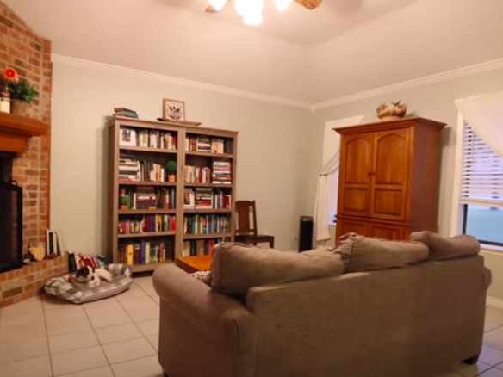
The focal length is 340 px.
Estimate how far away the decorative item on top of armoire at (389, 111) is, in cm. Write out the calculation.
Edge pixels: (375, 113), (407, 108)
Physical size ≈ 35.8 cm
Size in the image = √((407 - 375)² + (113 - 108)²) = 32 px
Distance from the camera = focal length · physical size / size in the image = 340 · 35.8 / 32 = 380.4 cm
